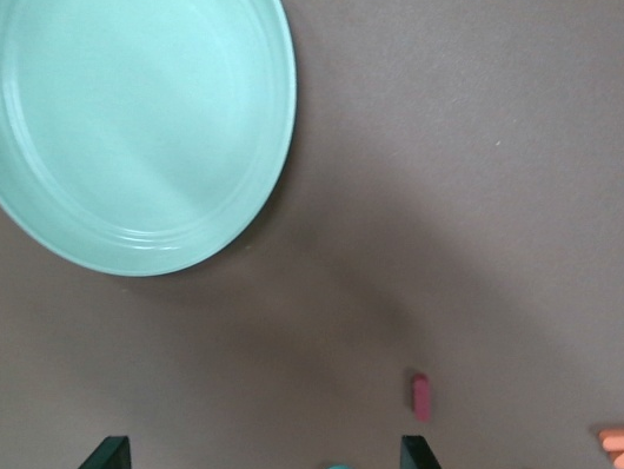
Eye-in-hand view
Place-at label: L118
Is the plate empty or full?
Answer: Empty
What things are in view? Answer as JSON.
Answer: ["mint green plate", "small dark pink stick-like object", "orange-pink object at the right edge", "small teal object at the bottom edge", "two dark gripper tips"]
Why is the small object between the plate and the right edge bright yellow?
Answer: It isn't yellow; it's a dark pink or reddish colour.
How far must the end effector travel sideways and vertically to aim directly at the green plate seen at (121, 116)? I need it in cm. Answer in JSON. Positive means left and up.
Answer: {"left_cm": 8.8, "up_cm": 14.2}
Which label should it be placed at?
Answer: L118
